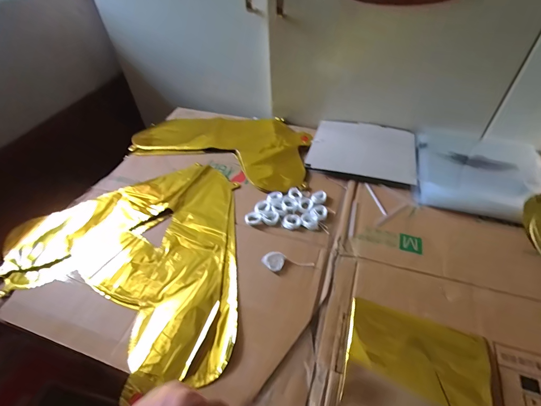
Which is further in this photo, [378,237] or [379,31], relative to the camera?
[379,31]

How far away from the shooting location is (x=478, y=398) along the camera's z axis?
0.329m

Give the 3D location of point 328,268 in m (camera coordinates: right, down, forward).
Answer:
(0.087, 0.099, 0.455)

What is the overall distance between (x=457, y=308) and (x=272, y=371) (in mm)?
263

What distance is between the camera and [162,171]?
25.46 inches

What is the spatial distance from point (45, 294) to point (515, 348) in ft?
2.131

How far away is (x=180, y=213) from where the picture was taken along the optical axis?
1.754 ft

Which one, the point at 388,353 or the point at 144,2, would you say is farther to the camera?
the point at 144,2

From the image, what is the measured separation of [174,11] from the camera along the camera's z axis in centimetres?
116.2

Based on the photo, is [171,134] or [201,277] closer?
[201,277]

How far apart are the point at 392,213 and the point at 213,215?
1.021 ft

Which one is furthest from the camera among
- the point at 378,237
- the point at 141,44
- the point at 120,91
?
the point at 141,44

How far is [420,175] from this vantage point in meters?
0.573

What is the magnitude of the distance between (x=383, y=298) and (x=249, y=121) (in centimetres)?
52.0

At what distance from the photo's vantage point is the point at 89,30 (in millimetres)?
1059

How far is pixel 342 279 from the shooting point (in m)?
0.442

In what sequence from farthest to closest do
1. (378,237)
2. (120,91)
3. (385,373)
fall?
(120,91)
(378,237)
(385,373)

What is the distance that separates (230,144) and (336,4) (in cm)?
35.9

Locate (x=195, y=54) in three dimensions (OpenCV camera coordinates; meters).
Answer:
(-0.338, -0.667, 1.357)

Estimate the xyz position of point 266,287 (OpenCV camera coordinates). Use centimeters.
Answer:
(-0.6, 12.1, 43.3)

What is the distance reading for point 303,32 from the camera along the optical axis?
0.649m

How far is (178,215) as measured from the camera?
52.9 cm

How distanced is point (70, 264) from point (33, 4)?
0.845 m
